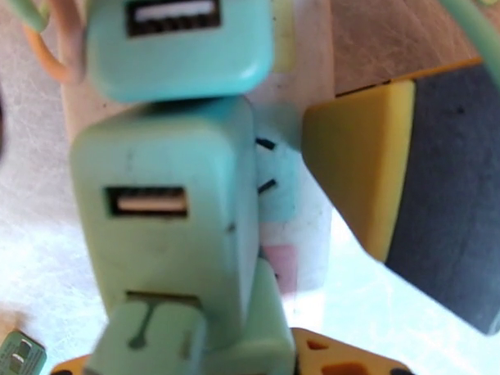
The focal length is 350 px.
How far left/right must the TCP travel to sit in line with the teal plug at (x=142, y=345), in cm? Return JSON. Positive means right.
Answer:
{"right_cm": -1.5}
